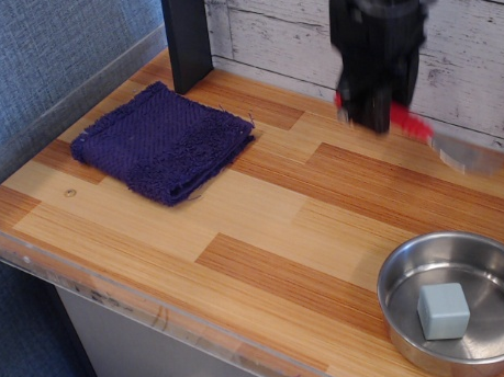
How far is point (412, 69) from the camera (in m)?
0.47
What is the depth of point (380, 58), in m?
0.44
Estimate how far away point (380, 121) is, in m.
0.47
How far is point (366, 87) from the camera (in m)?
0.45
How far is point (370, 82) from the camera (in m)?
0.45
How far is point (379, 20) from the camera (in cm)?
41.6
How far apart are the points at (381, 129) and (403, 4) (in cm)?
10.0
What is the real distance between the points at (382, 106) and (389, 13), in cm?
7.1
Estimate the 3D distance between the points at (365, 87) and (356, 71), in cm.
1.4
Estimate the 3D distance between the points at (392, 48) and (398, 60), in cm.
1.4
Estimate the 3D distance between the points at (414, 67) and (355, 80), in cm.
6.2
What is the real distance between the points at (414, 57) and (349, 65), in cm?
5.4
